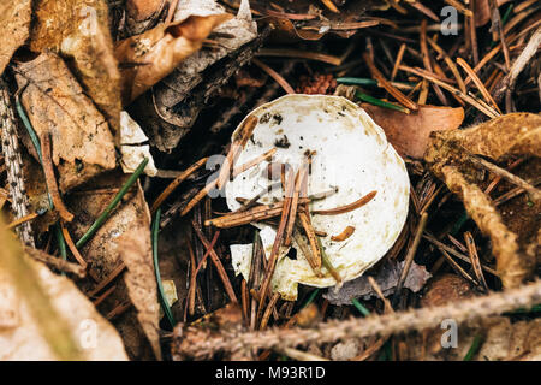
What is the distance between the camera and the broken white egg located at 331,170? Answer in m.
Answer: 0.081 meters.
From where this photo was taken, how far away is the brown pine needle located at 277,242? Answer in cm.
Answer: 7.7 centimeters.
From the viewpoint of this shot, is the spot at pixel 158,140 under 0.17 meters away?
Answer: Yes.
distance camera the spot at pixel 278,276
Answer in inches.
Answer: 3.0 inches.
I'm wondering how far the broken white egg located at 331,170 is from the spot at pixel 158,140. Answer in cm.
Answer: 2.4 centimeters.
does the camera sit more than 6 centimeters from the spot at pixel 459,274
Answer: Yes.
